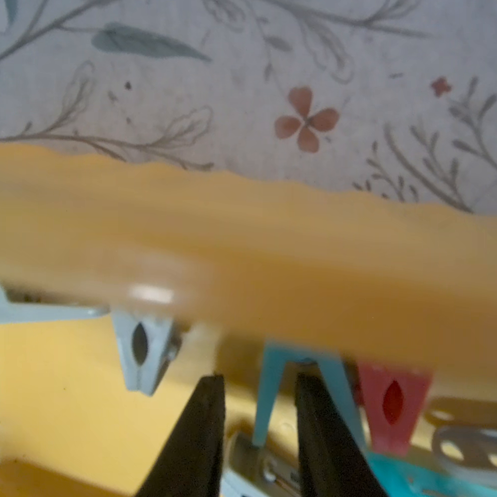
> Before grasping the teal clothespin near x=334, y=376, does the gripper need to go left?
Nope.
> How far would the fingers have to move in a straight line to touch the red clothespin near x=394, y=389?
roughly 36 millimetres
